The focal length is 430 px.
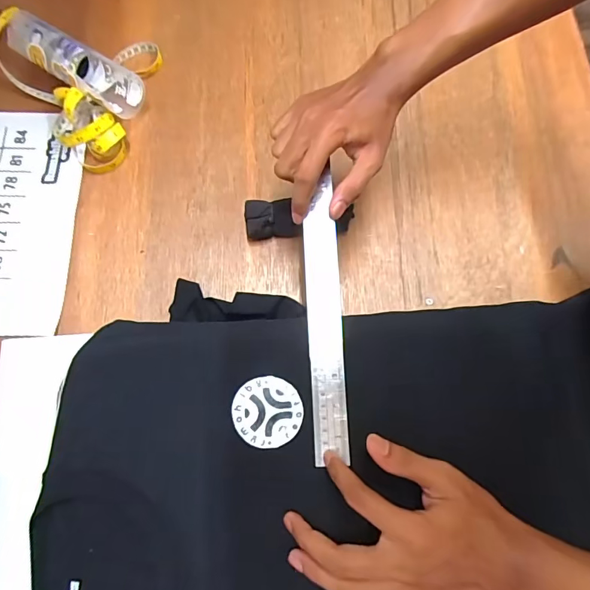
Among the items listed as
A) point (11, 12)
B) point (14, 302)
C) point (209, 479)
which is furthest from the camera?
point (11, 12)

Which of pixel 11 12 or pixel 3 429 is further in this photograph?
pixel 11 12

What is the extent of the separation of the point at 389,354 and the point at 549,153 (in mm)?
371

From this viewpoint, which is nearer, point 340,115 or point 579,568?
point 579,568

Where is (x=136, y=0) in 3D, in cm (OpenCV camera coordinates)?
(-22.7, -41.9, 60.6)

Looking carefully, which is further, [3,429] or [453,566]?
[3,429]

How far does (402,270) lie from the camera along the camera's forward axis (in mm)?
514

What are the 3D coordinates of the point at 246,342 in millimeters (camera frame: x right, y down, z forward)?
(-44, 43, 381)

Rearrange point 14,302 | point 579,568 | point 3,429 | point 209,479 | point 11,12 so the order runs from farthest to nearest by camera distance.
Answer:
1. point 11,12
2. point 14,302
3. point 3,429
4. point 209,479
5. point 579,568

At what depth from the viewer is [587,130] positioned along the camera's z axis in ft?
1.892

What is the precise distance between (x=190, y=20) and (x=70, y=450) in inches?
22.94

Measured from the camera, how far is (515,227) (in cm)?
53.4

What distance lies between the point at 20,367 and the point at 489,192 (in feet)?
1.859

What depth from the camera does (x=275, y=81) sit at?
0.576m

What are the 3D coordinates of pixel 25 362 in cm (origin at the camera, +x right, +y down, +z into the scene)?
(-25.6, 6.5, 39.9)

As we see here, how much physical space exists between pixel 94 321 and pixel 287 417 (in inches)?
10.43

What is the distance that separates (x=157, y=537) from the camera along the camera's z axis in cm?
33.6

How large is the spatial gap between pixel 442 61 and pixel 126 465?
441mm

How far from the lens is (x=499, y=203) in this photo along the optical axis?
54.4 cm

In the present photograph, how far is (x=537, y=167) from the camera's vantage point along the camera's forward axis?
562 millimetres

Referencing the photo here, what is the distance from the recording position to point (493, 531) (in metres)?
0.299

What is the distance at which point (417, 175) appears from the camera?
54.9 cm

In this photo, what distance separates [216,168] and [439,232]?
29.1cm
